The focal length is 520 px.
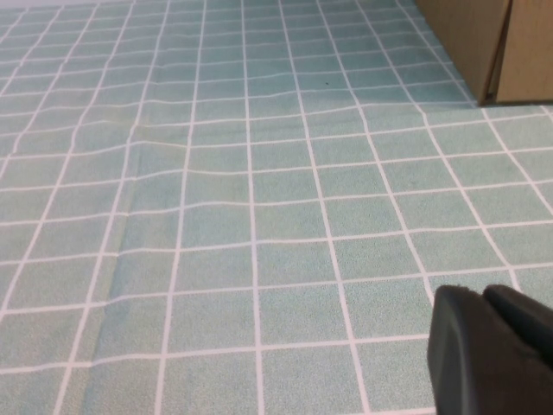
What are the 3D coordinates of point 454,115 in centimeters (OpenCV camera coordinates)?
(14.5, -7.9, 41.8)

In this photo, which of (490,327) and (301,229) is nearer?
(490,327)

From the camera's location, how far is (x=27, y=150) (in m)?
0.409

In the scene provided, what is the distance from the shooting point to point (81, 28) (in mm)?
598

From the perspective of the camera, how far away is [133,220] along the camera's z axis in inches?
13.32

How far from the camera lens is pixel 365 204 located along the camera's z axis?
1.120 ft

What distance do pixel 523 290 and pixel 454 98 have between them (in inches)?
8.39

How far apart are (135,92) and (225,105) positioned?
8.8cm

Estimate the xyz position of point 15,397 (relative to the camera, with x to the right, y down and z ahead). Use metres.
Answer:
(-0.119, 0.085, 0.246)

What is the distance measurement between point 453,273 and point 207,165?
186mm

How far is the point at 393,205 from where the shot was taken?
339mm

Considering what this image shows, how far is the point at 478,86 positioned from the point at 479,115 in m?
0.030

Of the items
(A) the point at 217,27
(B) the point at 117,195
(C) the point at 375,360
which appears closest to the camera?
(C) the point at 375,360

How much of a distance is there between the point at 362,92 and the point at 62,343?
31.4 centimetres

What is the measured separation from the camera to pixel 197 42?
0.555m

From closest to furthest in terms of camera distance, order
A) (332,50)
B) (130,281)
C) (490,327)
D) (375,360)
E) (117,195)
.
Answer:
(490,327)
(375,360)
(130,281)
(117,195)
(332,50)

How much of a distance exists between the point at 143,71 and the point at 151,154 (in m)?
0.149

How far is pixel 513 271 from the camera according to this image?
292mm

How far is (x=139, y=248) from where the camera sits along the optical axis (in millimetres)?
318

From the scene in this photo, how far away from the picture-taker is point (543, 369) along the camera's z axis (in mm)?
82

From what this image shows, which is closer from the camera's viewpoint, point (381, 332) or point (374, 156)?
point (381, 332)

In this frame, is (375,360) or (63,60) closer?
(375,360)

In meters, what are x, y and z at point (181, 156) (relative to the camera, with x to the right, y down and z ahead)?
(-0.067, -0.043, 0.392)
